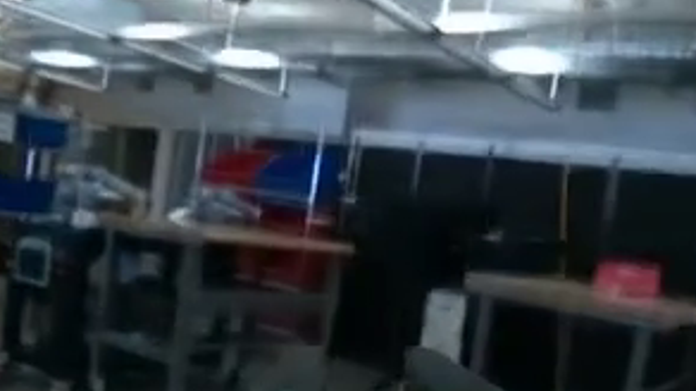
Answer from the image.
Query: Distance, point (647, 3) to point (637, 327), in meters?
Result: Just about 2.629 m.
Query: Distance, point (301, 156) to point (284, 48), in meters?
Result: Just about 0.820 m.
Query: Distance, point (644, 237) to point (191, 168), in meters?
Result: Just about 3.124 m.
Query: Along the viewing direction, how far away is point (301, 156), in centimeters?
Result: Estimated at 563.9 cm.
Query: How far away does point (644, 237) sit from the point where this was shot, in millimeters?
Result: 4217 mm, roughly.
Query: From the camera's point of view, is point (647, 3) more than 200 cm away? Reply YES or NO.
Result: YES
